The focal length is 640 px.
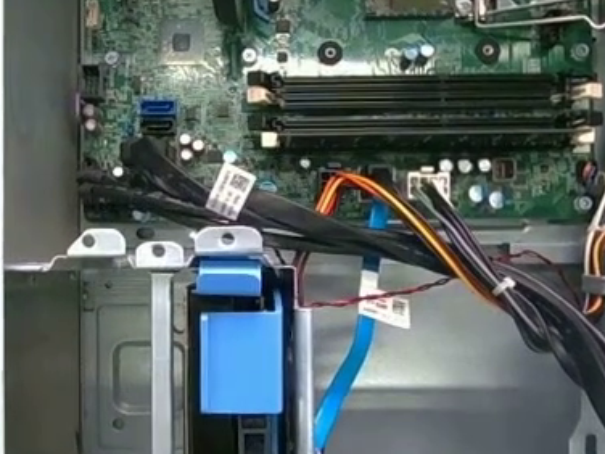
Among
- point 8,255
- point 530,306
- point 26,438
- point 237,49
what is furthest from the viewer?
point 237,49

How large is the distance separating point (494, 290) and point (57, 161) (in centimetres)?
18.4

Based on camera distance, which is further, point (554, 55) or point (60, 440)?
point (554, 55)

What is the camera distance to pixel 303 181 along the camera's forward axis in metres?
0.307

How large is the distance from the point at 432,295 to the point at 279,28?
151 mm

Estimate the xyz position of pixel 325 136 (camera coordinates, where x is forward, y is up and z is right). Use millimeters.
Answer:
(281, 39, 9)

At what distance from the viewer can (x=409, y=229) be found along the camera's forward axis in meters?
0.265

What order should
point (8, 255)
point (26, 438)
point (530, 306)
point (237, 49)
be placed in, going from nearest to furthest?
point (8, 255) → point (26, 438) → point (530, 306) → point (237, 49)

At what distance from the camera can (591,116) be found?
0.301m

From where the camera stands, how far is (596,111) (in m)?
0.301

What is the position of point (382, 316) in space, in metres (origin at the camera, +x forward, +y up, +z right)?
(0.259, -0.036, 0.031)

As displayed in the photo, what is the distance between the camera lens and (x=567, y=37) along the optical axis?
0.320 metres

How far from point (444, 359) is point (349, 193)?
0.100 meters

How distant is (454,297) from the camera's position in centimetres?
32.9

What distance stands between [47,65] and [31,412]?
136mm

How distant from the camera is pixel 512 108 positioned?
0.310m

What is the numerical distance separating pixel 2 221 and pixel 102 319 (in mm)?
170

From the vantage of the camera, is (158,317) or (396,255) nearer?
(158,317)

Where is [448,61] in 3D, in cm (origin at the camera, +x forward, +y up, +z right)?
(31.6, 7.9, 6.9)

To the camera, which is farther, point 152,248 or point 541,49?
point 541,49

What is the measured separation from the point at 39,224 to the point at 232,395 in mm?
114

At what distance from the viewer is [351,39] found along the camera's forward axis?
31.4 cm

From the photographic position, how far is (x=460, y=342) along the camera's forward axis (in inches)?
12.92
